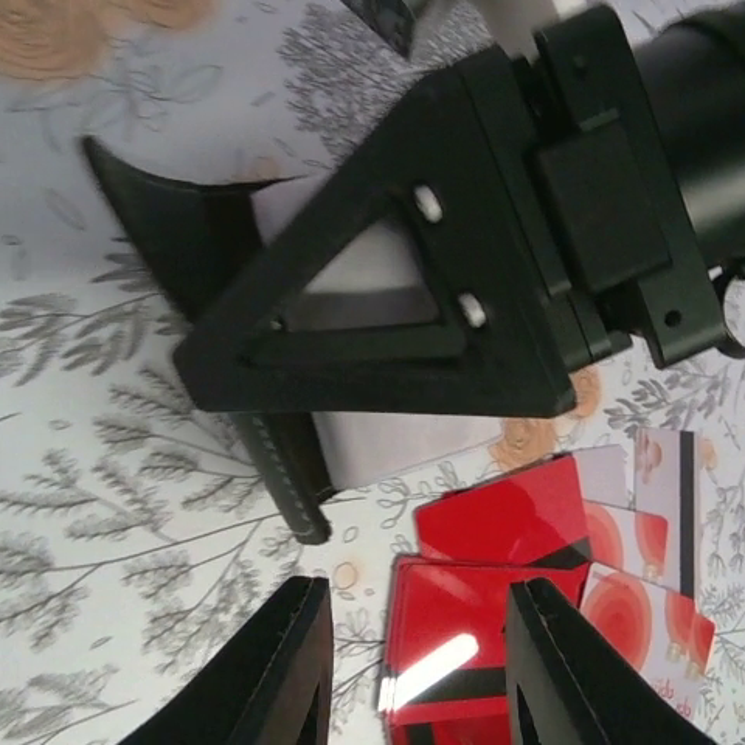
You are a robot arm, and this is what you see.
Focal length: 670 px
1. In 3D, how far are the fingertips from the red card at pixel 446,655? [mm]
167 mm
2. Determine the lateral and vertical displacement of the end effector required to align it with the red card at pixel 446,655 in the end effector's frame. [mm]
right: 10 mm, down: 127 mm
